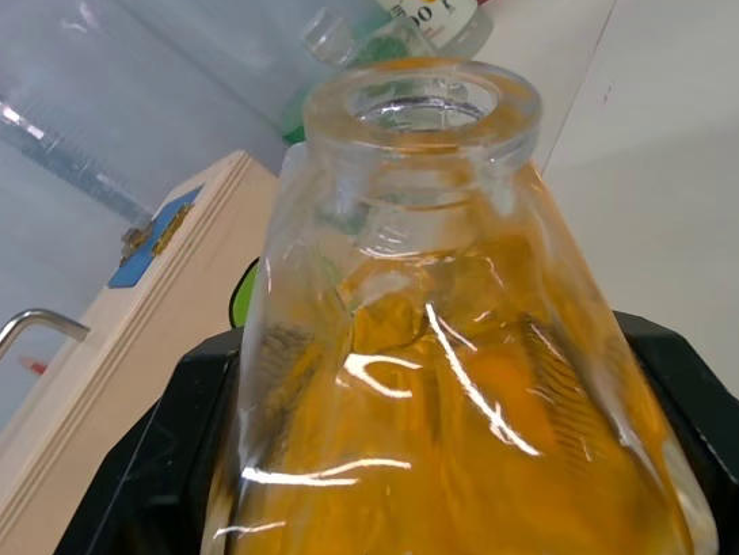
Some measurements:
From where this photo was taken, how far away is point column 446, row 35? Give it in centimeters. 42.8 centimetres
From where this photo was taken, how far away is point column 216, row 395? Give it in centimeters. 6.6 centimetres
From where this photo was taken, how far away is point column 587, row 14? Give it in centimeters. 35.0 centimetres
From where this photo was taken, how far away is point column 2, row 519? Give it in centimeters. 18.7 centimetres
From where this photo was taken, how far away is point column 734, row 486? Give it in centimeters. 5.7 centimetres
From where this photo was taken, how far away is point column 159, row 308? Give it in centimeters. 21.6 centimetres
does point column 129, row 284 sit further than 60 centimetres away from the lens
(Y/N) N
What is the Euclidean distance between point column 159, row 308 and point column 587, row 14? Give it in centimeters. 32.6 centimetres
